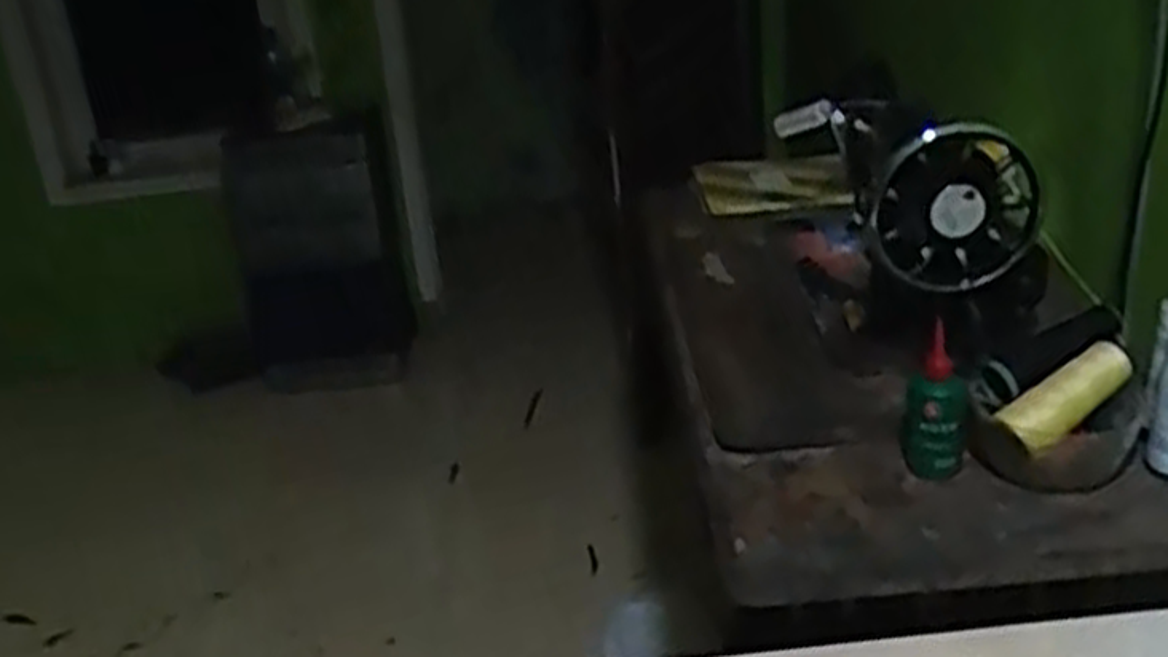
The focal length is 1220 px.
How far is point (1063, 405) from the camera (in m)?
0.873
